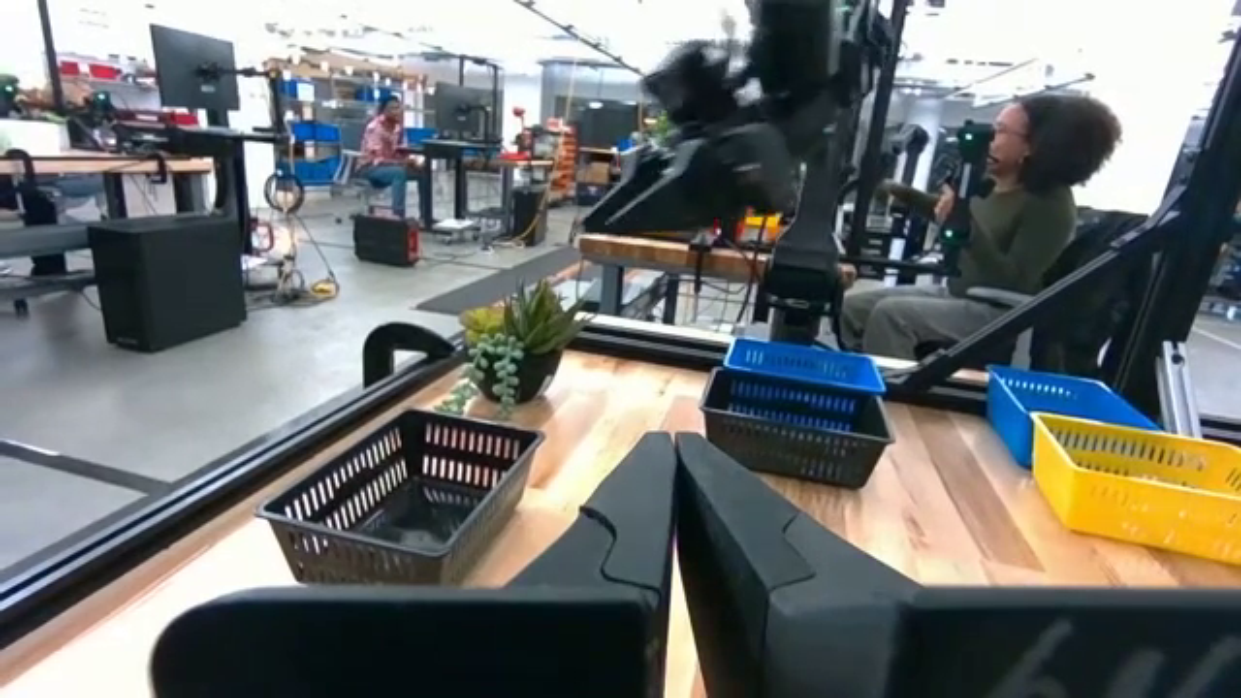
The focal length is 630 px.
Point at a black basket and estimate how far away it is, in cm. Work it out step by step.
Location: (799, 429)
Edges: (702, 411), (885, 445)
Size in pixels = √((885 - 702)² + (445 - 411)²) = 186 px
Physical size ≈ 14.4 cm
Depth = focal length × physical size / size in pixels = 630 × 14.4 / 186 = 48.8 cm
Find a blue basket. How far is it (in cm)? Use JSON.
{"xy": [1092, 398], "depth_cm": 63.3}
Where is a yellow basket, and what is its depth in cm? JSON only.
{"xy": [1139, 485], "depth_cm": 44.8}
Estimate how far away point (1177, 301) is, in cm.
62.7
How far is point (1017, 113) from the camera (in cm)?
139.8
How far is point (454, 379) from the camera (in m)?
0.656
